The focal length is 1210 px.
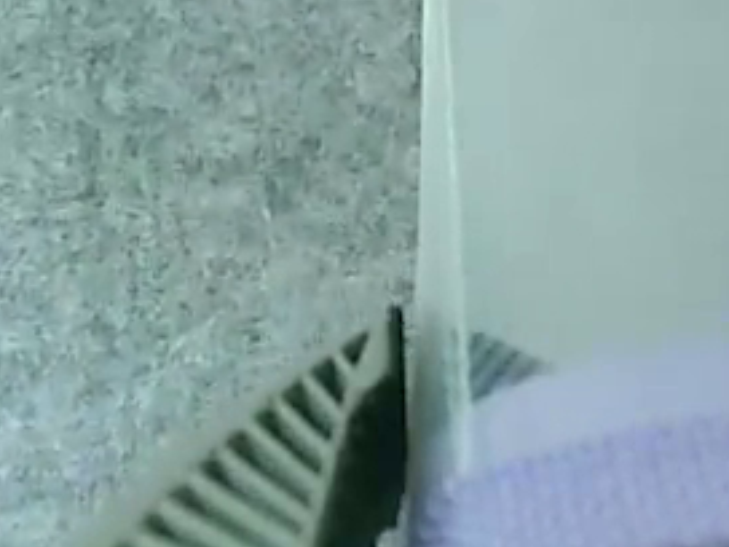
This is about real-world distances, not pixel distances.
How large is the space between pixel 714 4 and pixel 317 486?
0.441ft

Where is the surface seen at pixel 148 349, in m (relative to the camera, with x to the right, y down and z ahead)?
(-0.046, 0.016, 0.272)

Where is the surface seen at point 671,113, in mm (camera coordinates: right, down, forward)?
(51, -27, 198)

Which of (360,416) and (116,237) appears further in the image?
(116,237)

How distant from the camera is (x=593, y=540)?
87 mm

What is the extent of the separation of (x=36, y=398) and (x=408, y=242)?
8.7 cm

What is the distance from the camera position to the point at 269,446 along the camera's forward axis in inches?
4.30

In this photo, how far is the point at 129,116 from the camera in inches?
10.42

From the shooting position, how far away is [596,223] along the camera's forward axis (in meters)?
0.192

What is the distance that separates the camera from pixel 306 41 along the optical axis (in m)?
0.258

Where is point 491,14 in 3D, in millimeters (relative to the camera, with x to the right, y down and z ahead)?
(22, -45, 208)

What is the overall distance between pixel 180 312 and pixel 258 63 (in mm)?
57

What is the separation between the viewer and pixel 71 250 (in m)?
0.271

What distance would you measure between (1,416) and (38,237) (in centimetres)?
4.0

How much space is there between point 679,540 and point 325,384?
1.76 inches

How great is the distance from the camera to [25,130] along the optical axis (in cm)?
26.7

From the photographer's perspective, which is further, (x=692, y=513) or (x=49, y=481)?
(x=49, y=481)

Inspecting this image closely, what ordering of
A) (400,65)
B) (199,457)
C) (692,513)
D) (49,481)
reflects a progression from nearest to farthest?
(692,513), (199,457), (400,65), (49,481)

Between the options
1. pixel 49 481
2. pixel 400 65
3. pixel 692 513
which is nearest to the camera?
pixel 692 513

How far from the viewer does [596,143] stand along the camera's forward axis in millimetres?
198

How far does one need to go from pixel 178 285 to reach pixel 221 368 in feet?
0.067

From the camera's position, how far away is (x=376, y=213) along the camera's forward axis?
0.263 metres
